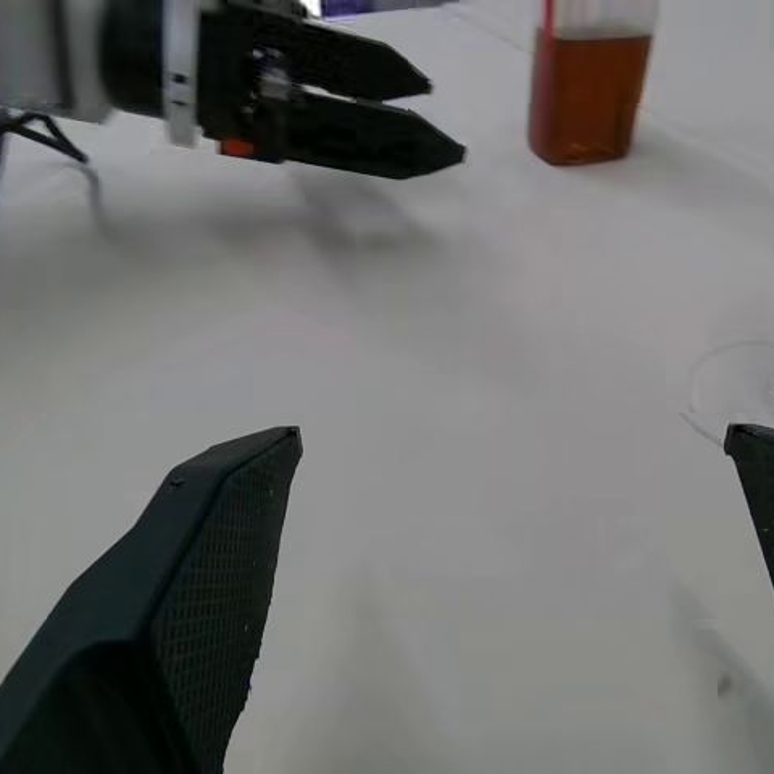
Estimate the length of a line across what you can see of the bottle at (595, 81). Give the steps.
Real size: about 6.0 cm
Opposite edges: (534, 75), (642, 86)
Size in the image = sqrt((642 - 534)^2 + (86 - 75)^2) = 109 px
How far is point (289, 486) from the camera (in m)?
0.10
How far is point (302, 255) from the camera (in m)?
0.28
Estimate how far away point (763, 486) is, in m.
0.09
